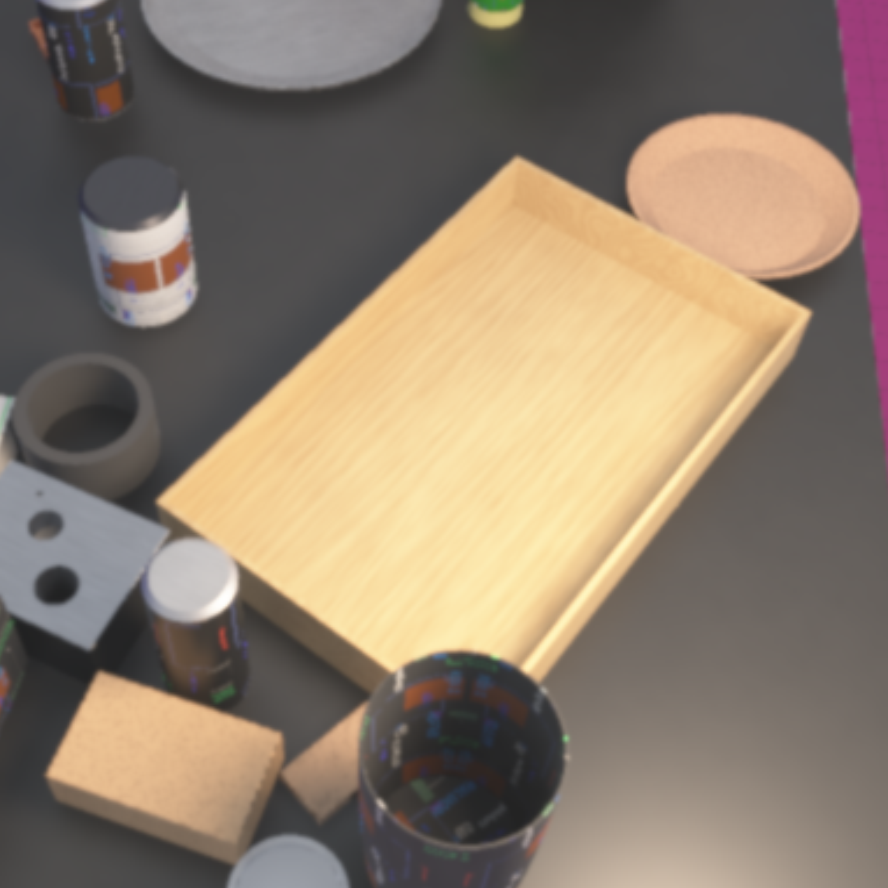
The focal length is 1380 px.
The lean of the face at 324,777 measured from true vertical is 90 degrees.
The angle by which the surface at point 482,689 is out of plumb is 1 degree.
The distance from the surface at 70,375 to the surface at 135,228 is 11.2 centimeters.
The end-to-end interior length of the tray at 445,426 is 39.9 centimeters.
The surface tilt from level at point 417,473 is 0 degrees.
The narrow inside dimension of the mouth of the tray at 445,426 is 24.5 centimeters.
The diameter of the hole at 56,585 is 2.8 centimeters.
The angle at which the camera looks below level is 55 degrees.
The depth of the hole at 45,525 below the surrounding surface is 1.9 centimeters.
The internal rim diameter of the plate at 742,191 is 17.4 centimeters.
